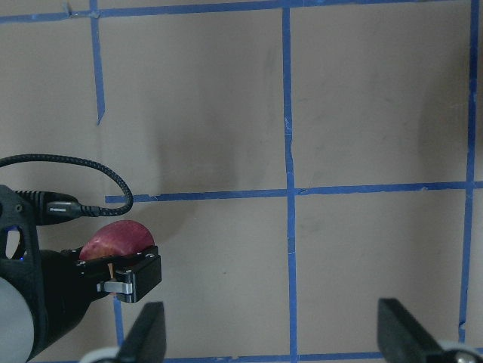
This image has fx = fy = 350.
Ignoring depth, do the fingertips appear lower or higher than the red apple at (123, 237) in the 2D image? In the 2D image, the fingertips appear lower than the red apple at (123, 237).
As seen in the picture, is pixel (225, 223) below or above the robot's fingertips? Pixel (225, 223) appears above the robot's fingertips in the picture.
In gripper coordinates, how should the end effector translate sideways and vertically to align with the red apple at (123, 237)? It's 139 millimetres to the left and 25 millimetres down in the gripper's frame.
